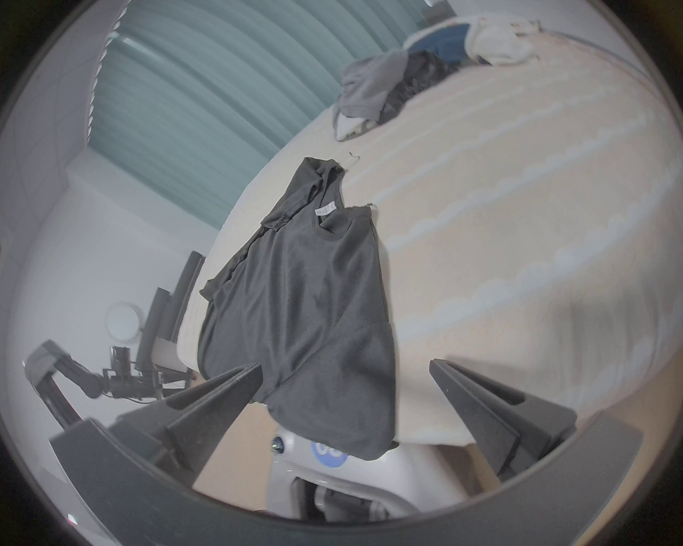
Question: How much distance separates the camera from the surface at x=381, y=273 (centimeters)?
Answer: Looks like 15.2cm.

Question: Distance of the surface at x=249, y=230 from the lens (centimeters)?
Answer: 53.3cm from the camera.

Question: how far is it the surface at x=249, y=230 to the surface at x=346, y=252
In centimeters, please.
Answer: Roughly 47.3cm.

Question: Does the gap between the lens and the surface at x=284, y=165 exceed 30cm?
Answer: yes

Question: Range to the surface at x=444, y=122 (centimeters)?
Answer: Somewhere near 18.4cm.

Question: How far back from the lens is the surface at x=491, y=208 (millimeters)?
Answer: Depth: 109mm.

